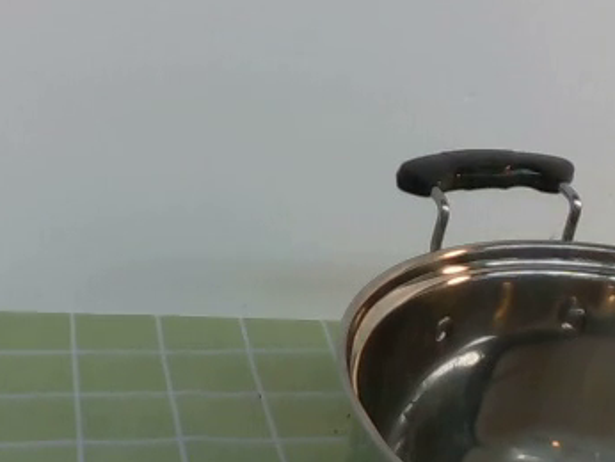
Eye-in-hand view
more distant of the point at (x=407, y=55) / the point at (x=551, y=324):
point at (x=407, y=55)
the point at (x=175, y=286) camera depth (millimetres):
617
estimated 3D distance, the point at (x=297, y=182) to the point at (x=384, y=4) (millimetres):
106
estimated depth of the point at (x=297, y=182) (millimetres):
605
point-to-point distance the point at (x=175, y=286)–the point at (x=551, y=324) (millimetres):
238
depth to the point at (x=384, y=4) (millimetres):
572
the point at (x=7, y=208) depth estimate (millimetres):
578
